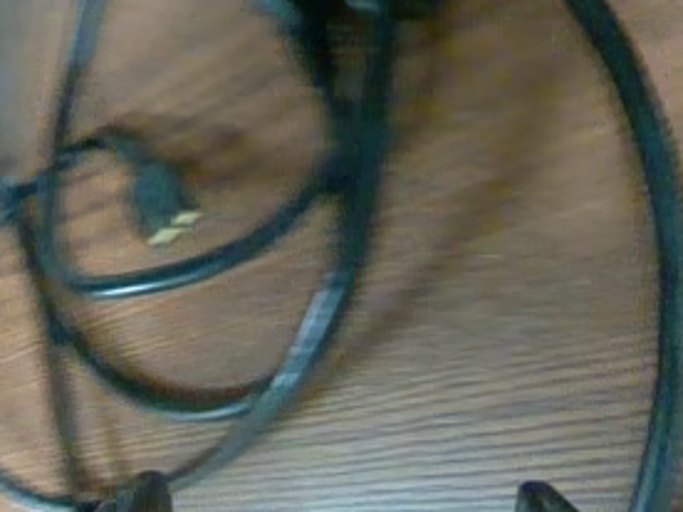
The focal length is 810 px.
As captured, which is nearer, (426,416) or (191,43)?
(426,416)

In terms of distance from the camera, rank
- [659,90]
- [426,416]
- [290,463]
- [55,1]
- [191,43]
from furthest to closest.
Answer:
1. [55,1]
2. [191,43]
3. [290,463]
4. [426,416]
5. [659,90]

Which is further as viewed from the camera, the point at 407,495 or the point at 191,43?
the point at 191,43

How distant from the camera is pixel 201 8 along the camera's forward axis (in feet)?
0.714

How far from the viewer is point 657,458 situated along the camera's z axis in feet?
0.434

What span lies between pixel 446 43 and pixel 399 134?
0.021m

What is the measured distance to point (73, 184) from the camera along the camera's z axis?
0.264 metres

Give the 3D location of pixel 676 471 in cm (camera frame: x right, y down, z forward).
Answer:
(5.5, 3.5, 13.2)

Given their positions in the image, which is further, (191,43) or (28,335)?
(28,335)

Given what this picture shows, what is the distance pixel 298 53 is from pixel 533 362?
8.8cm

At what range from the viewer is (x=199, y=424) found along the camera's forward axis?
0.219 meters

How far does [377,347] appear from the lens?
0.176 meters

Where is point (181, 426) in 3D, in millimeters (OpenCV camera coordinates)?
(-44, 47, 224)

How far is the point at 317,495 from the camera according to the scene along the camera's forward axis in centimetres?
18.9

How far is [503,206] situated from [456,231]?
0.012 m

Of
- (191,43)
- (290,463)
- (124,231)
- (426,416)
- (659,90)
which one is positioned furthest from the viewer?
(124,231)

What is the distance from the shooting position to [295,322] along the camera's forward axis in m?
0.193

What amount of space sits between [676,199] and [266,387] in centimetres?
10.9

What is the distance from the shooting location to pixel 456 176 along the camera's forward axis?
0.161 meters

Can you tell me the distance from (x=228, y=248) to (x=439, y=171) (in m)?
0.066

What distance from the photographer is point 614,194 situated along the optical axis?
13.9cm

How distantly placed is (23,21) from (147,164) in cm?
10.6

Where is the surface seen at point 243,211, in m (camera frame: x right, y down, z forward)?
(-0.025, -0.012, 0.206)
